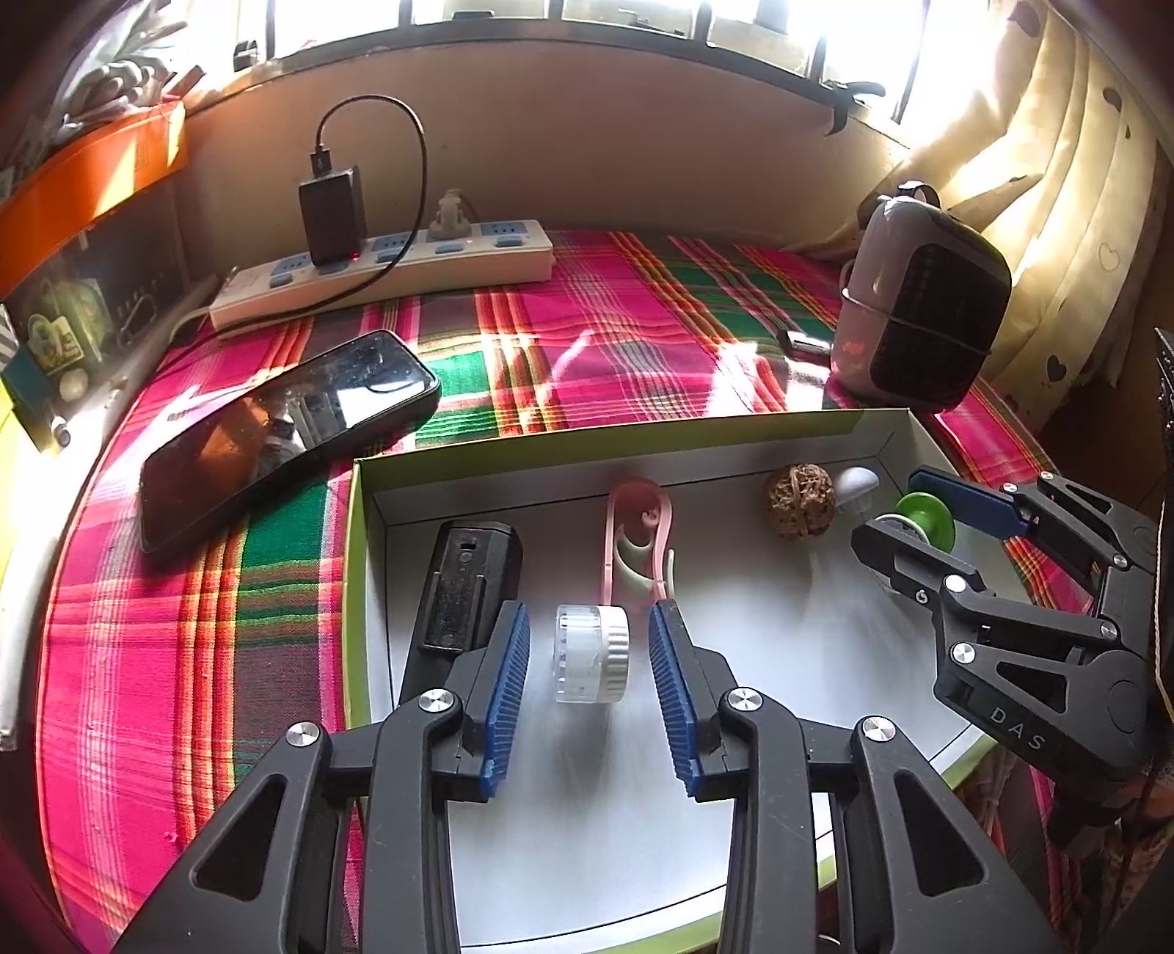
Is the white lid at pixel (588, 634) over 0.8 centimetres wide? Yes.
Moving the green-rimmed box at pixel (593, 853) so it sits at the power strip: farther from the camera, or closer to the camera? farther
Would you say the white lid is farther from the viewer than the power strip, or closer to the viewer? closer
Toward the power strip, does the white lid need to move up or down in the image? up
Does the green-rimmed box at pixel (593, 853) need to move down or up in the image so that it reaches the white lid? up
